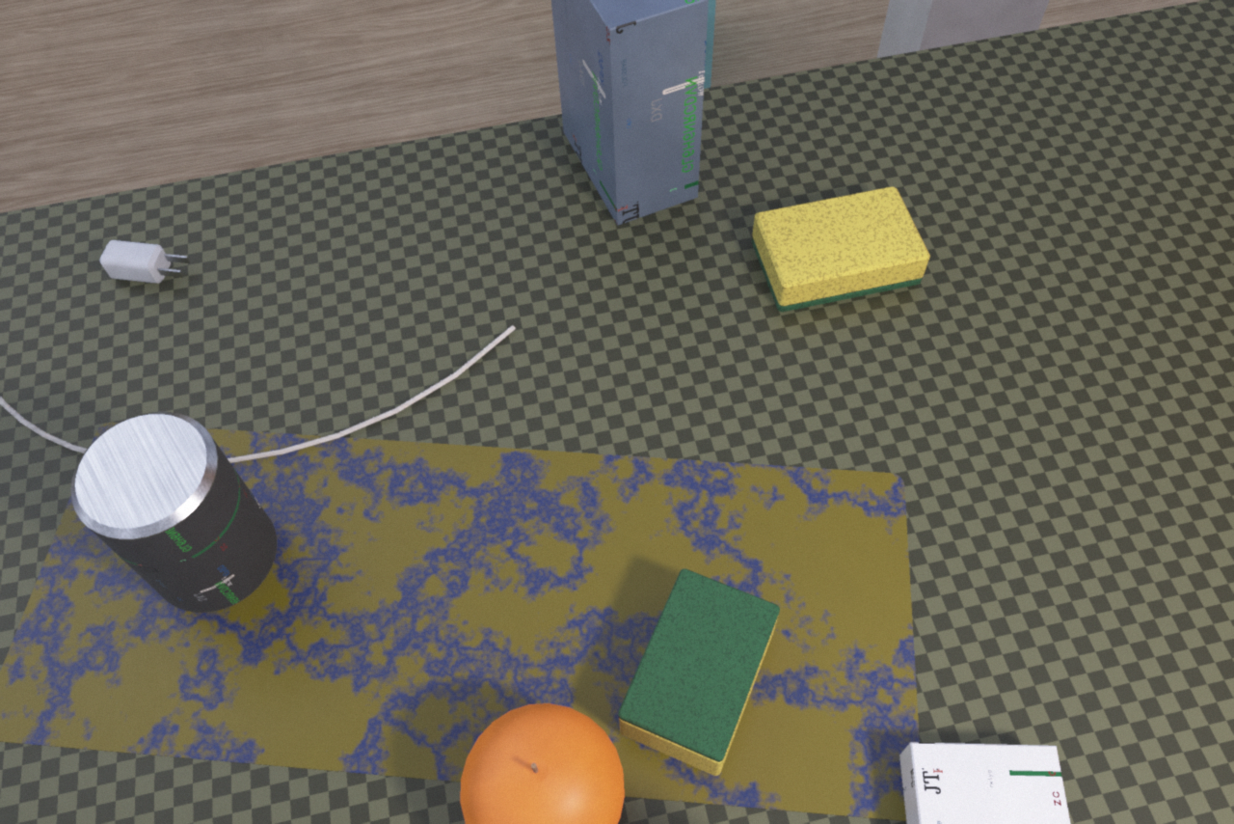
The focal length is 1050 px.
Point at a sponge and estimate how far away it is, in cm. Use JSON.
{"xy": [698, 671], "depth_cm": 54.8}
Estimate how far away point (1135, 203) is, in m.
0.756
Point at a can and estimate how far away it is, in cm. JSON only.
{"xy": [174, 511], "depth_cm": 52.4}
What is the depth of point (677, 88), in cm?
67.3
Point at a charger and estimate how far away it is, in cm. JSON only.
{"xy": [139, 261], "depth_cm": 72.5}
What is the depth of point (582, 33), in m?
0.666
